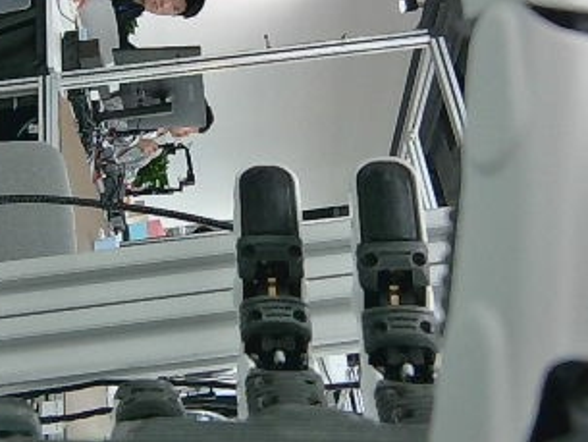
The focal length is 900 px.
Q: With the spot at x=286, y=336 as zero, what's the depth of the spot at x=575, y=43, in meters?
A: -0.132
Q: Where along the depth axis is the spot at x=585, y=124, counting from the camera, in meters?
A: 0.075
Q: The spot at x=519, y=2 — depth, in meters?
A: 0.080
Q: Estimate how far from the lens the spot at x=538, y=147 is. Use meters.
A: 0.076
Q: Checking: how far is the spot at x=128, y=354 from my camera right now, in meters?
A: 0.425
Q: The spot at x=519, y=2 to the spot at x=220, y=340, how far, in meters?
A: 0.364
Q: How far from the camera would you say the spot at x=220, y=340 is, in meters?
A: 0.431
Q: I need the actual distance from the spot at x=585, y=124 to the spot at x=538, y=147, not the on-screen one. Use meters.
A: 0.004
